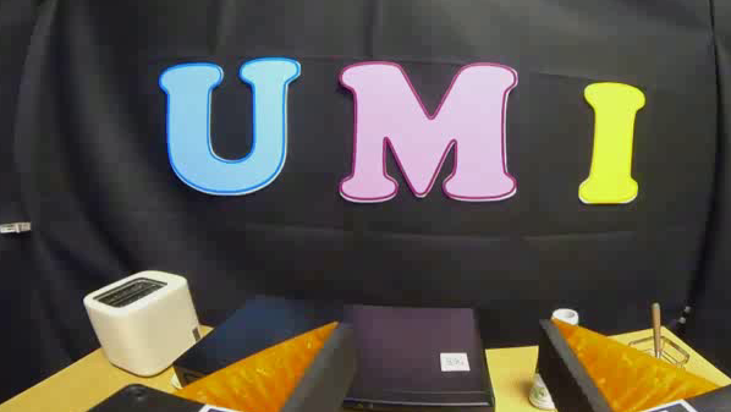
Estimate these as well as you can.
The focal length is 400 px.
What distance separates the toaster oven at (404, 401) from the camera? Use centimeters. Roughly is fine. Spell it out.
Thirty-two centimetres
am i right that the surface at (148, 33) is further from camera than the surface at (371, 344)
Yes
the camera and the white toaster at (143, 320) less than 100 centimetres apart?
Yes
depth from camera for the surface at (279, 250)
Use centimeters. Roughly is fine. Spell it out.
Eighty-four centimetres
please estimate depth for the surface at (701, 247)
Use centimeters. Roughly is fine. Spell it out.
Eighty centimetres
Checking: how far is the surface at (572, 408) from my camera right now? Use centimeters. Roughly is fine. Spell it out.
Nine centimetres
